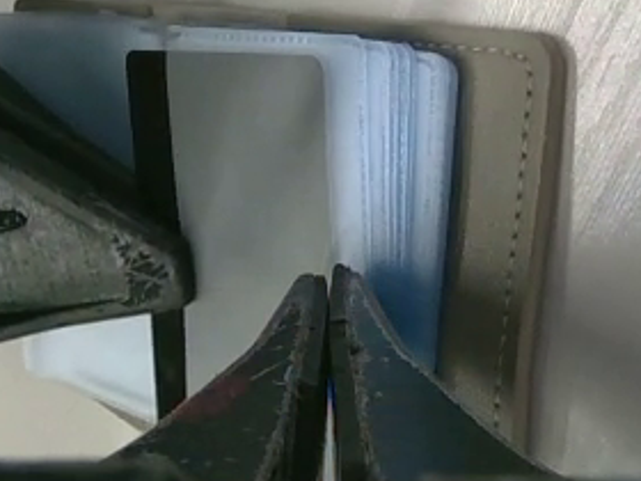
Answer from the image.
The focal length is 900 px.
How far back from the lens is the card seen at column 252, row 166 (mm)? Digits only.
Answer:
164
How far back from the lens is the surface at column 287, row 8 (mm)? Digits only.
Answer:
167
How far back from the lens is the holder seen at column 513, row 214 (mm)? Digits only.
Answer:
132
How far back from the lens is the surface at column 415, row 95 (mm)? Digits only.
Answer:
136
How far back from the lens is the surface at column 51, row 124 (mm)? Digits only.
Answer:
192
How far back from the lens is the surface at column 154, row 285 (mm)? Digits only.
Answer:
181
